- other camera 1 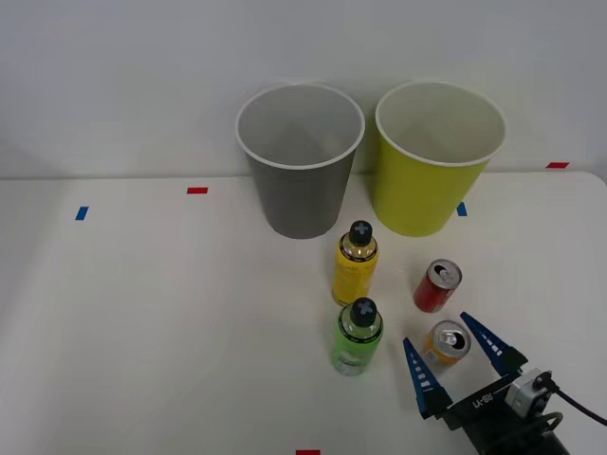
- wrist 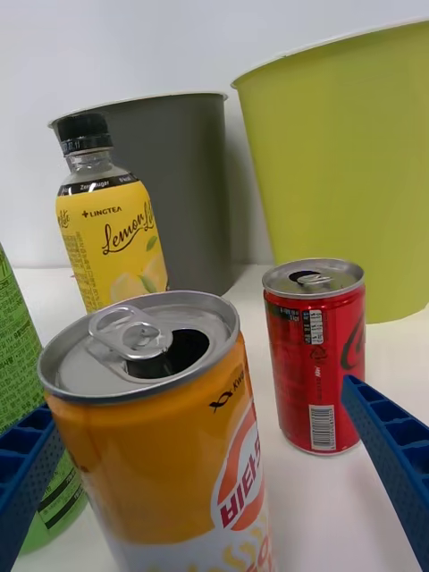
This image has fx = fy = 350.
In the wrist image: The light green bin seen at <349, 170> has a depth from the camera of 27.3 centimeters.
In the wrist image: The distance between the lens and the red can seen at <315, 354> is 17.5 centimeters.
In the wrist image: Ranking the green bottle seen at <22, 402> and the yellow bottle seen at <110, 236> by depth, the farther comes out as the yellow bottle.
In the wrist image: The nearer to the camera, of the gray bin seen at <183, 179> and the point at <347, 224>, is the point at <347, 224>.
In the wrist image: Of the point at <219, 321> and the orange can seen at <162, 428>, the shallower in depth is the orange can seen at <162, 428>.
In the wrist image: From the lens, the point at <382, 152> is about 26.2 centimeters away.
